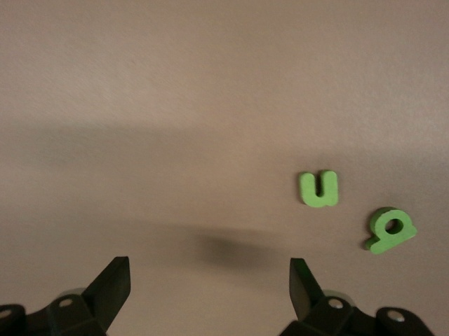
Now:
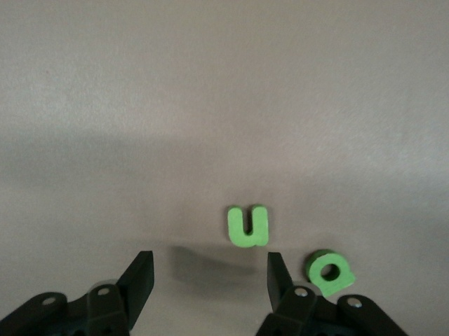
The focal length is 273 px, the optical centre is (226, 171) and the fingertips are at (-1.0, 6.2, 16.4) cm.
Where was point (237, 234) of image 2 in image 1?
[310, 195]
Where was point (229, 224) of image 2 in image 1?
[302, 187]
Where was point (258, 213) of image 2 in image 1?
[328, 178]
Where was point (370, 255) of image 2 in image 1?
[431, 210]
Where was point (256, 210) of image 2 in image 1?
[326, 175]
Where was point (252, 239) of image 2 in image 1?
[323, 200]
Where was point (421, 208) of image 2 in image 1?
out of view
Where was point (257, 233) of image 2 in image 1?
[327, 194]
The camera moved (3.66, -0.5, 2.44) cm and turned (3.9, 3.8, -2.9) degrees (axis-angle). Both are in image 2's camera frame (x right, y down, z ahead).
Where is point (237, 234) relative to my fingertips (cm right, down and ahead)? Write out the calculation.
Same point in image 1: (310, 195)
Lens distortion: small
Corrected for the turn = (310, 195) rotated by (-3.9, -3.8, 2.9) degrees = (289, 217)
Parallax in x = 289 - 237 = 52 px
Pixels from centre = 289 - 226 = 63 px
Depth = (focal length * move right - pixels from centre * move ahead) / parallax = (273 * 3.66 - 63 * 2.44) / 52 = (999.18 - 153.72) / 52 = 845.46 / 52 = 16.3 cm
Right of the camera = (x - centre x) * depth / focal length = (237 - 226) * 16.3 / 273 = 0.7 cm
Down from the camera = (y - centre y) * depth / focal length = (234 - 171) * 16.3 / 273 = 3.8 cm
Offset = (right, down, depth) - fingertips = (0.7, 3.8, 16.3) - (-1.0, 6.2, 16.4) = (1.7, -2.4, -0.1) cm
Between the fingers? no
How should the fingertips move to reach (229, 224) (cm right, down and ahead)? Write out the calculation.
Same point in image 1: (302, 187)
Lens distortion: small
Corrected for the turn = (302, 187) rotated by (-3.9, -3.8, 2.9) degrees = (282, 209)
Parallax in x = 282 - 229 = 53 px
Pixels from centre = 282 - 226 = 56 px
Depth = (focal length * move right - pixels from centre * move ahead) / parallax = (273 * 3.66 - 56 * 2.44) / 53 = (999.18 - 136.64) / 53 = 862.54 / 53 = 16.3 cm
Right of the camera = (x - centre x) * depth / focal length = (229 - 226) * 16.3 / 273 = 0.2 cm
Down from the camera = (y - centre y) * depth / focal length = (224 - 171) * 16.3 / 273 = 3.2 cm
Offset = (right, down, depth) - fingertips = (0.2, 3.2, 16.3) - (-1.0, 6.2, 16.4) = (1.2, -3.0, -0.1) cm
Between the fingers? no
